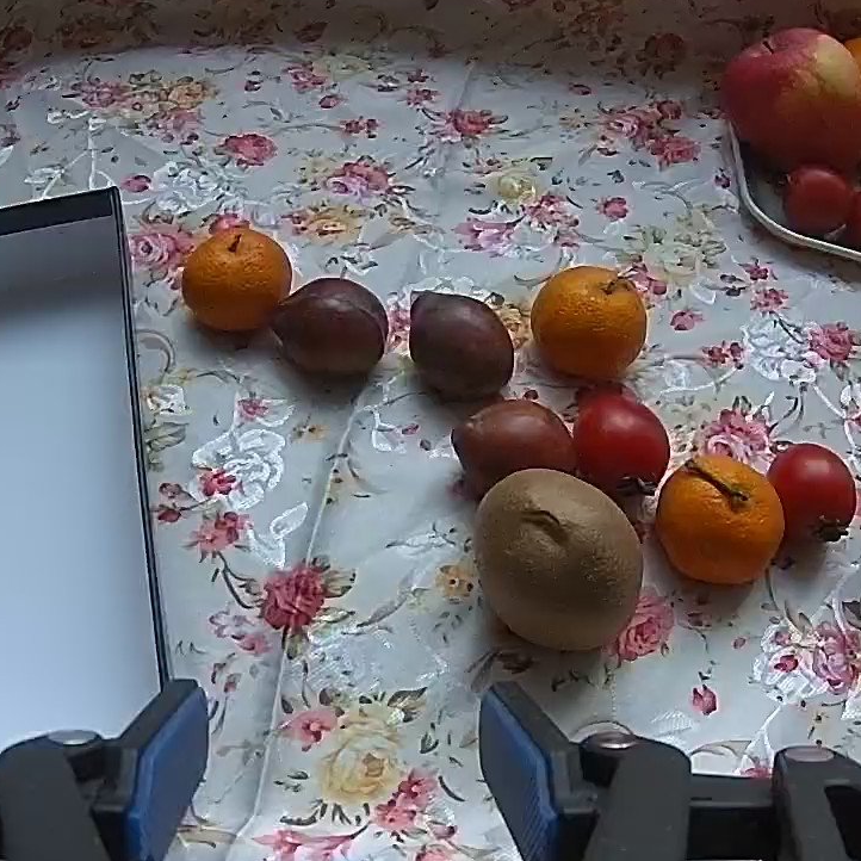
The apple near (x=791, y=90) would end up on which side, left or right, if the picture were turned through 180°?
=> left
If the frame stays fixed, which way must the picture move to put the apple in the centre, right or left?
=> left
